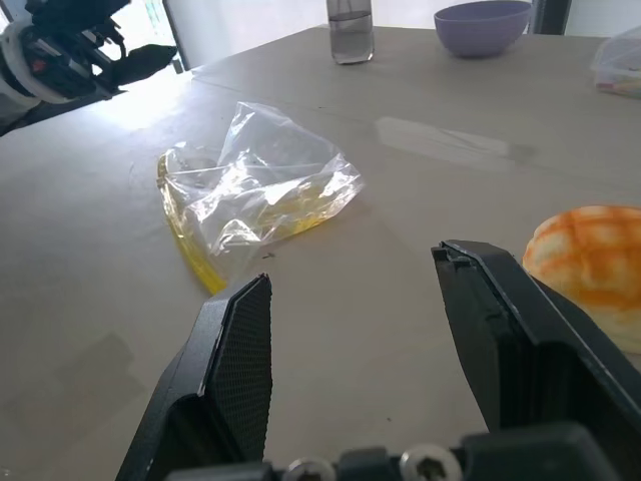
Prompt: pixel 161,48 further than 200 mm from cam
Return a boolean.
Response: True

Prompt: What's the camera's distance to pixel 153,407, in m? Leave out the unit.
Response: 0.062

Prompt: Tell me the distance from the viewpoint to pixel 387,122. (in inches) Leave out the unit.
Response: 17.6

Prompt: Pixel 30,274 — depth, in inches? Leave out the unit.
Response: 13.4

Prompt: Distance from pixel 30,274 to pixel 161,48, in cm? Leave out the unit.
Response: 23.0

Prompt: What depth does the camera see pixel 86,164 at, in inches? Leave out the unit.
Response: 20.3

